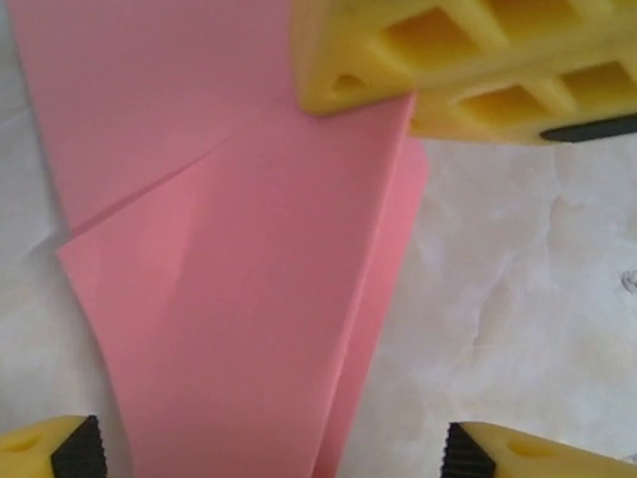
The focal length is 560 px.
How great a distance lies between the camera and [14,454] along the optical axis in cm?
7.3

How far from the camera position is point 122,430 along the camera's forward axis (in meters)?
0.113

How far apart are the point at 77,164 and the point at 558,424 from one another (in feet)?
0.434

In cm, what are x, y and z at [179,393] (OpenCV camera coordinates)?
(-2.7, 3.0, 10.7)

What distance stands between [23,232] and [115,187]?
24mm

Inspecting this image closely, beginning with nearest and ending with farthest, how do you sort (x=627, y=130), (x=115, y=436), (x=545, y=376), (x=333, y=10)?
(x=333, y=10) < (x=627, y=130) < (x=115, y=436) < (x=545, y=376)

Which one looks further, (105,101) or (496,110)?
(105,101)

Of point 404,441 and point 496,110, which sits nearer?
point 496,110

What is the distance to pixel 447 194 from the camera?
0.524ft

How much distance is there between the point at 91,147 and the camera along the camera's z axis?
0.424 ft

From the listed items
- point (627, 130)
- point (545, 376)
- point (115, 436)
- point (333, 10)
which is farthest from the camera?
point (545, 376)

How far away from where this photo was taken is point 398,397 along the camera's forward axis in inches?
5.22

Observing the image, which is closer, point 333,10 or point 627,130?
point 333,10

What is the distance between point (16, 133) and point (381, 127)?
9.7 centimetres

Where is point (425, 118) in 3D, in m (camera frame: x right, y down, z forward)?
(0.016, -0.018, 0.087)

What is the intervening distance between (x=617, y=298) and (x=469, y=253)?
0.045 meters

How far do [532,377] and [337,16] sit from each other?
0.114 metres

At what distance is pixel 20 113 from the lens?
0.135 m

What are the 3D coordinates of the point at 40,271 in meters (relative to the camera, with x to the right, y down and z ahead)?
(-0.063, 0.007, 0.121)

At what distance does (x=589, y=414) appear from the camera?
14.4cm

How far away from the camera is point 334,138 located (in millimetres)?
94

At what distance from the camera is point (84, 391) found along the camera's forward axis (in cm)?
11.4
